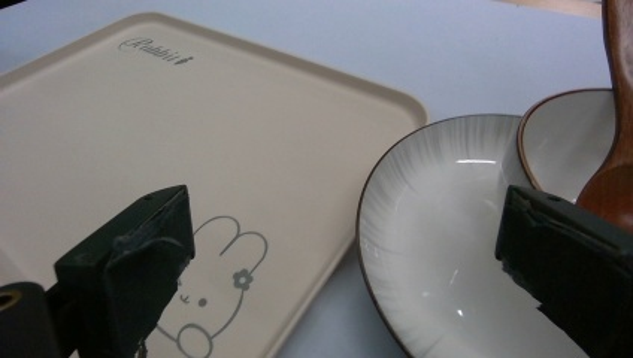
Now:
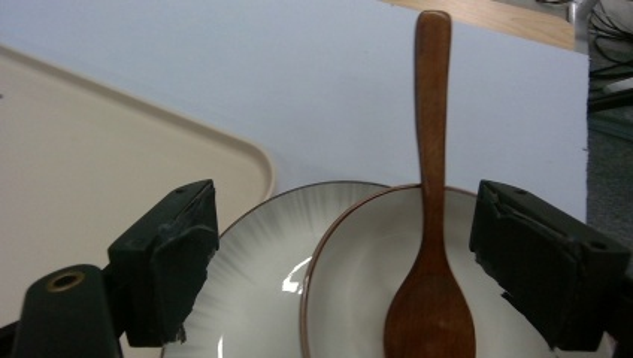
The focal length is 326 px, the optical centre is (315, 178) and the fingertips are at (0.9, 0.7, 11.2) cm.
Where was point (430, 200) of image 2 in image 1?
[625, 96]
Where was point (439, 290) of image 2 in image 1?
out of view
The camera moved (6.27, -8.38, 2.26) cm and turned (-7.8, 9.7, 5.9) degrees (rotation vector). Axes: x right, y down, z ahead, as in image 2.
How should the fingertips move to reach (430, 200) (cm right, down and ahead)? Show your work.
In image 1: (625, 96)
Lens distortion: small
Corrected for the turn = (625, 96) rotated by (7.8, -9.7, -5.9) degrees = (534, 34)
Parallax in y = 34 - 200 = -166 px
Pixels from centre = 34 - 178 = -144 px
Depth = (focal length · move down - pixels from centre · move ahead) / parallax = (326 · (-8.38) - (-144) · 2.26) / (-166) = (-2731.88 - (-325.44)) / (-166) = -2406.44 / (-166) = 14.5 cm
Right of the camera = (x - centre x) · depth / focal length = (430 - 315) · 14.5 / 326 = 5.1 cm
Down from the camera = (y - centre y) · depth / focal length = (200 - 178) · 14.5 / 326 = 1.0 cm
Offset = (right, down, depth) - fingertips = (5.1, 1.0, 14.5) - (0.9, 0.7, 11.2) = (4.2, 0.3, 3.3) cm
If I closed now, would that point be between the fingertips? no
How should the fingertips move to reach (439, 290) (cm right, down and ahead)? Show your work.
In image 1: out of view, so can't triangulate
Depth by eye ≈ 14.2 cm
Right of the camera = (x - centre x) · depth / focal length = (439 - 315) · 14.2 / 326 = 5.4 cm
Down from the camera = (y - centre y) · depth / focal length = (290 - 178) · 14.2 / 326 = 4.9 cm
Offset = (right, down, depth) - fingertips = (5.4, 4.9, 14.2) - (0.9, 0.7, 11.2) = (4.5, 4.2, 3.0) cm
If I closed now, would that point be between the fingertips? no
